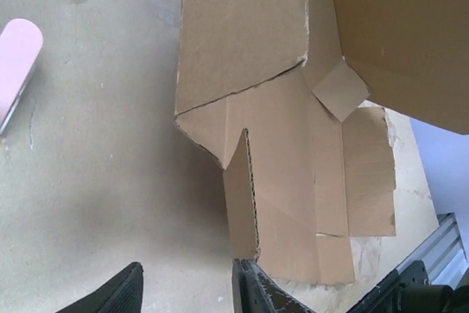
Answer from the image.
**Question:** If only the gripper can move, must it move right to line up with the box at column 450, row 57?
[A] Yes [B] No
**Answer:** A

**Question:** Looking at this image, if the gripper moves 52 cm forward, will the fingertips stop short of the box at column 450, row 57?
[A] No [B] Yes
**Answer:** A

